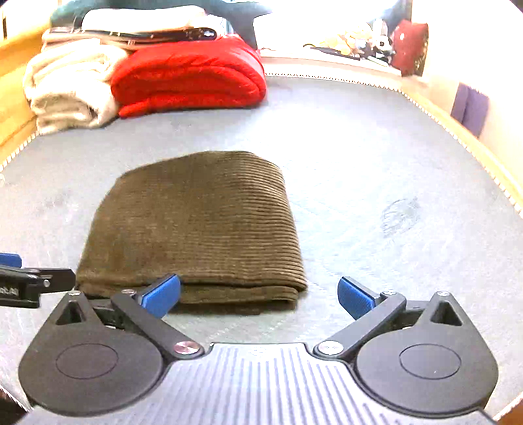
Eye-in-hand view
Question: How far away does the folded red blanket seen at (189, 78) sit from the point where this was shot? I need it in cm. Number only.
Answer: 72.7

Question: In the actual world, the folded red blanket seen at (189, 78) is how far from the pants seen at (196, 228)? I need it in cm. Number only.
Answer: 65.8

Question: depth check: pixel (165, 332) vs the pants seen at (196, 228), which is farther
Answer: pants seen at (196, 228)

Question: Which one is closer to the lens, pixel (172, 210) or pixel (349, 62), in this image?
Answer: pixel (172, 210)

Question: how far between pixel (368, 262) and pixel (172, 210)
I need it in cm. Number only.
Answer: 32.5

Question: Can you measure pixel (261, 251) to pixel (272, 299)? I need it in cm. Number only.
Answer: 6.5

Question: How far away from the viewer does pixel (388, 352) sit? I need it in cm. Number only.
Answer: 5.3

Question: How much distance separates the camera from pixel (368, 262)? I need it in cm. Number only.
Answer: 36.9

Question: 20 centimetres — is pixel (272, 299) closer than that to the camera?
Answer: No.

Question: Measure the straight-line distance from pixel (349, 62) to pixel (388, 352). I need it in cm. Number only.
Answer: 149.6

